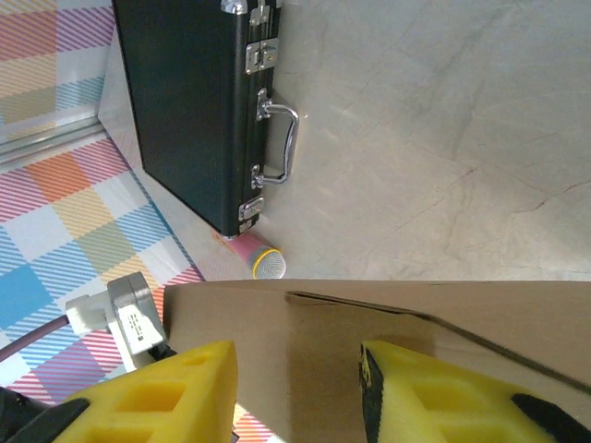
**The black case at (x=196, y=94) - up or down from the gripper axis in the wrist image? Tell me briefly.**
Nudge it up.

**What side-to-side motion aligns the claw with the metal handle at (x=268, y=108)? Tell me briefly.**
Approximately 1 inch to the left.

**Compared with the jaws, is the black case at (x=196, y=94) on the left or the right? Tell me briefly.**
Left.

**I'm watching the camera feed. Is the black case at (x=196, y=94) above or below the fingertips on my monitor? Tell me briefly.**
The black case at (x=196, y=94) appears above the fingertips in the shot.

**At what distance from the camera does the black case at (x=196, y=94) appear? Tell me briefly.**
15 inches from the camera.

